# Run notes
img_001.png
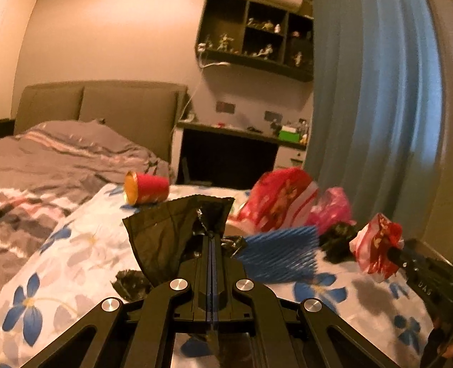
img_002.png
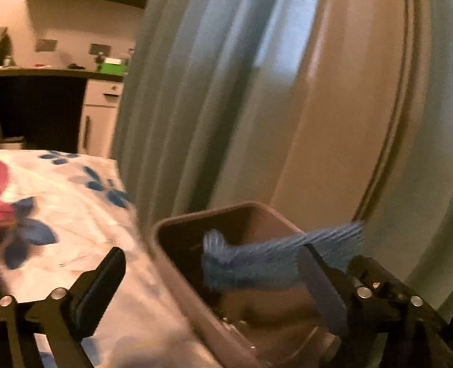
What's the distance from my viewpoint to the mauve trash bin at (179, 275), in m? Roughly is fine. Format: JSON {"value_m": 0.2}
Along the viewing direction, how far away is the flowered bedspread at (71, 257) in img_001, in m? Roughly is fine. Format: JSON {"value_m": 0.2}
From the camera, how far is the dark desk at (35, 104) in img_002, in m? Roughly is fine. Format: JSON {"value_m": 0.9}
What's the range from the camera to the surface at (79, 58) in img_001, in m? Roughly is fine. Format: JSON {"value_m": 1.5}
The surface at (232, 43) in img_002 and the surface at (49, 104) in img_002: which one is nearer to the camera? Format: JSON {"value": "surface at (232, 43) in img_002"}
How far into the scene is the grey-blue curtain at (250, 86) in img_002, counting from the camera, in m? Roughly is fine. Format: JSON {"value_m": 0.6}
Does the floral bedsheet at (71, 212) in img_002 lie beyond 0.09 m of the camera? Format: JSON {"value": true}
